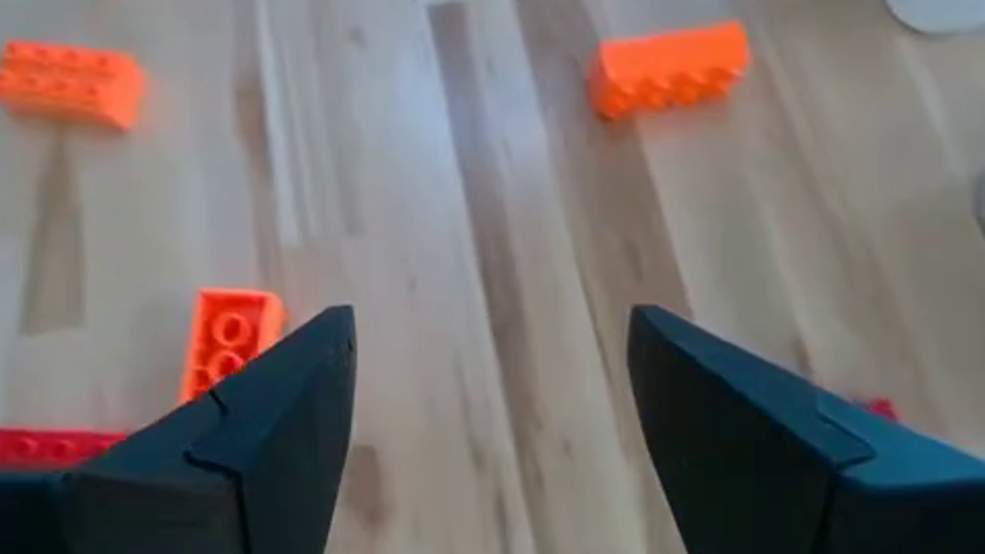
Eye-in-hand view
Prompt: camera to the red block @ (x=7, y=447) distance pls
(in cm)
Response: approx. 26.9 centimetres

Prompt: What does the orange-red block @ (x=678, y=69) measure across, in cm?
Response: approx. 3.3 centimetres

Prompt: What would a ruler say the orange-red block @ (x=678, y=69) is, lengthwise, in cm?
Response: approx. 7.1 centimetres

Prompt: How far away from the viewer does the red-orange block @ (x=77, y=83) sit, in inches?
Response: approx. 12.5 inches

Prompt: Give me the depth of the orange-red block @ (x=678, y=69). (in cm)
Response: approx. 29.5 centimetres

